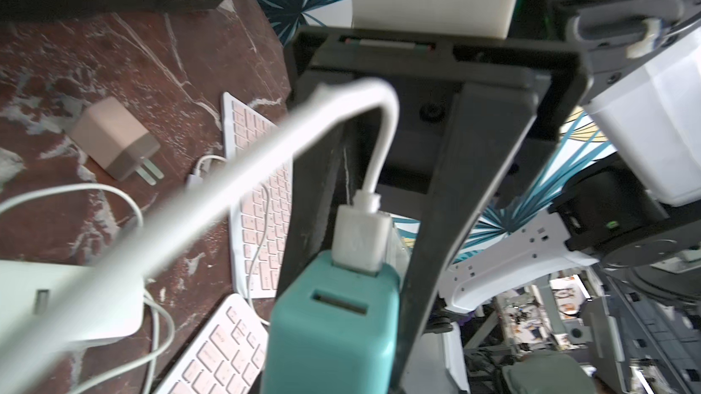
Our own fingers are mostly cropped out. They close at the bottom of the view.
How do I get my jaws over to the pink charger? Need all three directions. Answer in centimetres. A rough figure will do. Left 15 cm, up 5 cm and forward 14 cm.
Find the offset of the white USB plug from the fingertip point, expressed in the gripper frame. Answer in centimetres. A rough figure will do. Right 1 cm, up 5 cm and forward 0 cm.
